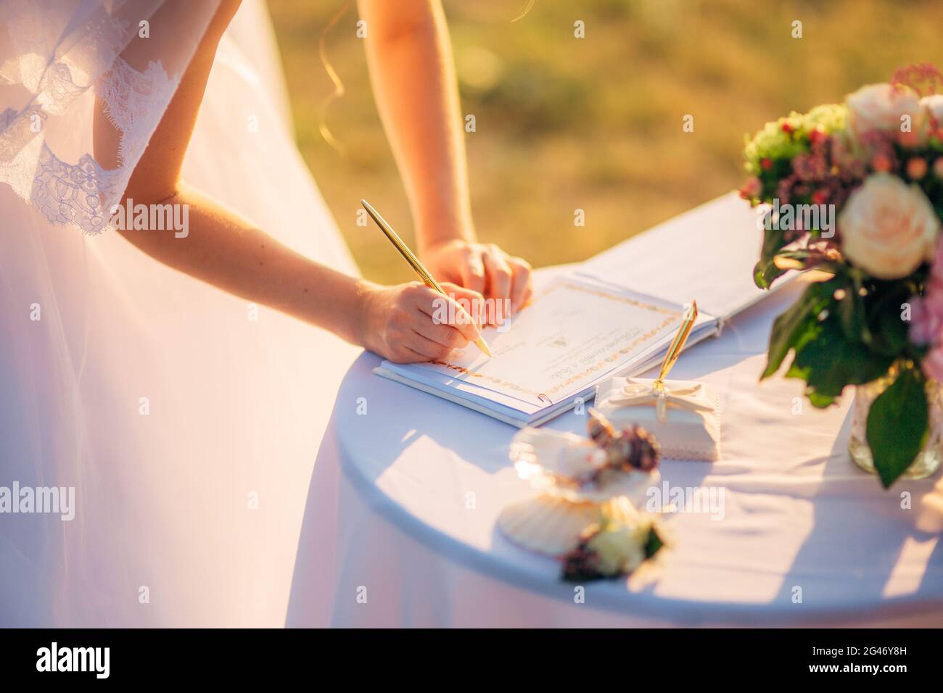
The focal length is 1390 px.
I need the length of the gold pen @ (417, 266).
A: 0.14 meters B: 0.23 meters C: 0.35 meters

A

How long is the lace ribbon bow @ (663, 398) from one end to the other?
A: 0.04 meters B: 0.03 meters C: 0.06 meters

C

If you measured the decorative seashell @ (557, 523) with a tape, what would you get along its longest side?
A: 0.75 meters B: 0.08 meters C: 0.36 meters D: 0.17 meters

B

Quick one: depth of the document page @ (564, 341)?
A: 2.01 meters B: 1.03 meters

B

